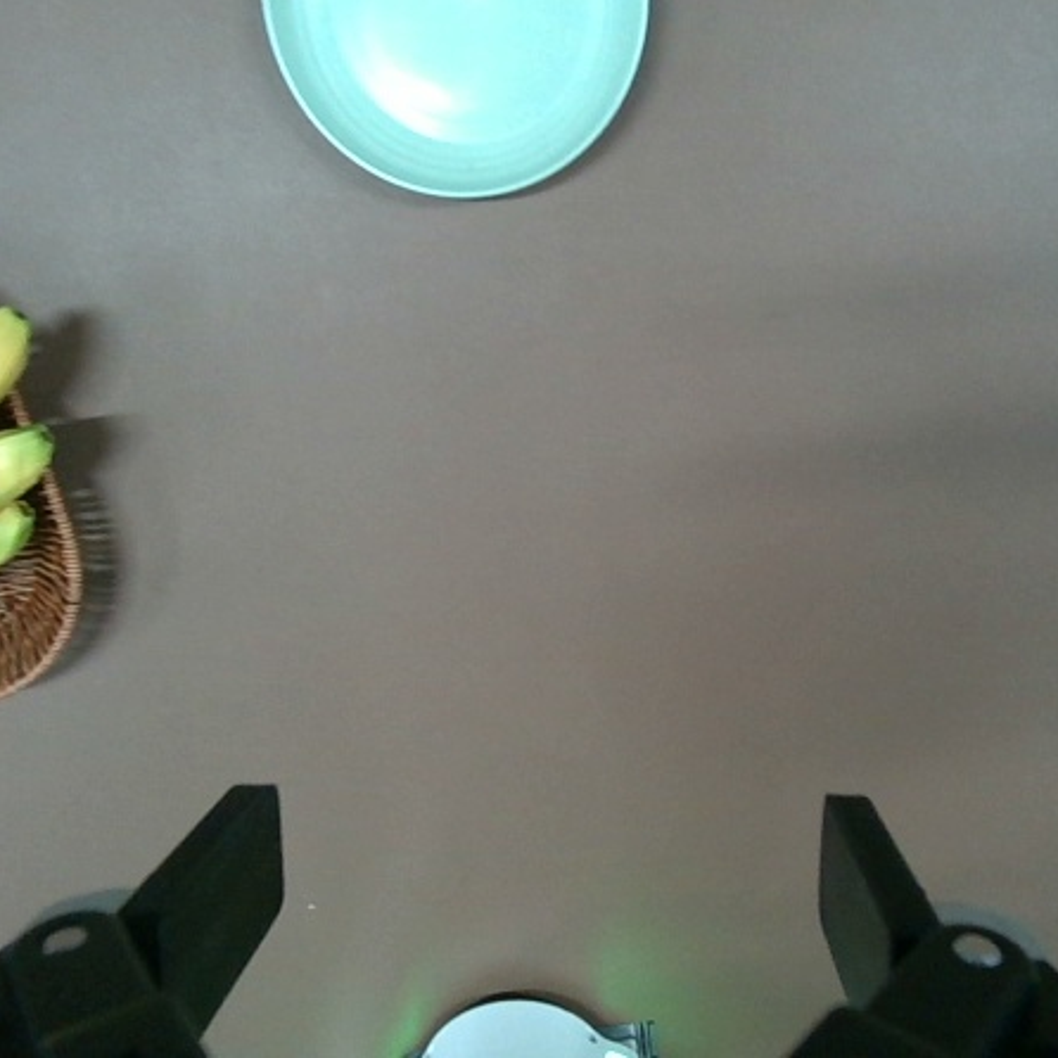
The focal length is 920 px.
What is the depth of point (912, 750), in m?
0.64
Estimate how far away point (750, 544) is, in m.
0.59
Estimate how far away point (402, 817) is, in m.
0.64
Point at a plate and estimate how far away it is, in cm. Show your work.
Location: (463, 51)
Edges: (276, 58), (639, 58)
Apparent span = 639 - 276 = 363 px
Actual span ≈ 19.0 cm
Depth = focal length * actual span / apparent span = 920 * 19.0 / 363 = 48.2 cm
